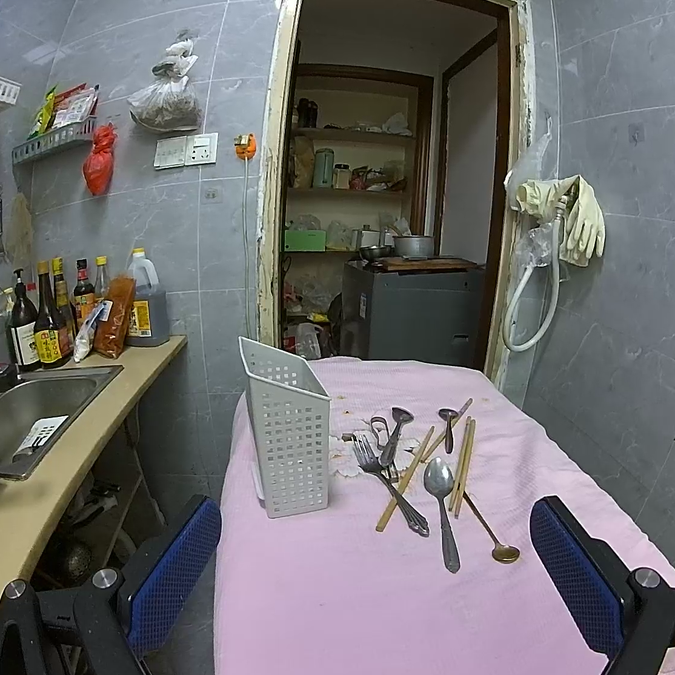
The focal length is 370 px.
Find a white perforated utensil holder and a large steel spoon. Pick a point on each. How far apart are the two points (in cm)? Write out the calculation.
White perforated utensil holder: pixel (289, 406), depth ≈ 32.6 cm
Large steel spoon: pixel (437, 477), depth ≈ 43.6 cm
Offset across the image ≈ 17.5 cm
Depth offset = 43.6 − 32.6 = 11.0 cm
Distance = √(offset across the image² + depth offset²) = √(17.5² + 11.0²) = 20.7 cm
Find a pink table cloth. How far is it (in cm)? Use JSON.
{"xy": [349, 647], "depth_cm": 24.5}
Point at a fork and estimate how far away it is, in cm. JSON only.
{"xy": [366, 458], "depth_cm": 48.8}
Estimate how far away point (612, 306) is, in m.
0.786
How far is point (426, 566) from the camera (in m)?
0.330
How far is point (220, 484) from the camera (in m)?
1.127
